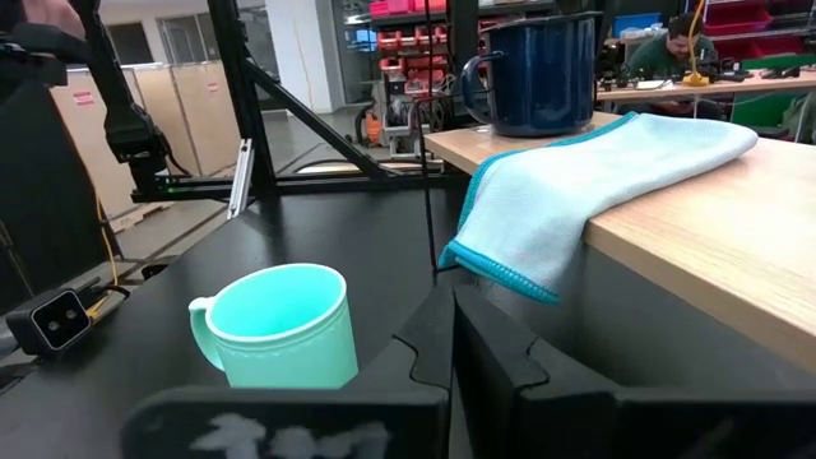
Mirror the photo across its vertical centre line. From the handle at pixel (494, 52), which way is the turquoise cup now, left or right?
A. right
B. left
A. right
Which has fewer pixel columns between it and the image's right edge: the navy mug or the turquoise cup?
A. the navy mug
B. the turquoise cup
A. the navy mug
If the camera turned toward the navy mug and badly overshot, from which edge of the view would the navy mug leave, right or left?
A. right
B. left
B. left
